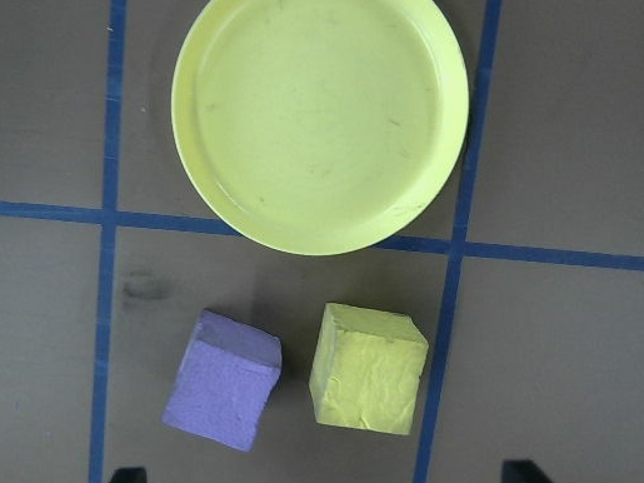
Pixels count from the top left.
(1) 5 cm of clearance, enough for the yellow block? Yes or no?
Solution: no
(2) Give me the width of the purple block, please.
Solution: 5.6 cm
